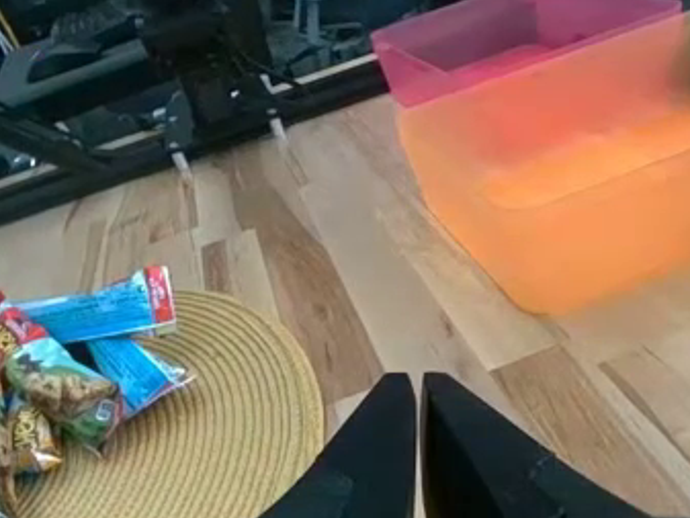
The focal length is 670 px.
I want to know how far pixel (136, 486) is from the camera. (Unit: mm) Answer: 309 millimeters.
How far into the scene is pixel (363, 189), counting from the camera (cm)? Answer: 52.8 centimeters.
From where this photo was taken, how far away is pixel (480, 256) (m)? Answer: 0.384 meters.
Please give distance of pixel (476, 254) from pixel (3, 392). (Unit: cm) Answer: 26.4 centimeters.
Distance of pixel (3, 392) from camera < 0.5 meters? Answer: Yes.
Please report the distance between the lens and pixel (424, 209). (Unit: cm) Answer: 47.0 centimeters.
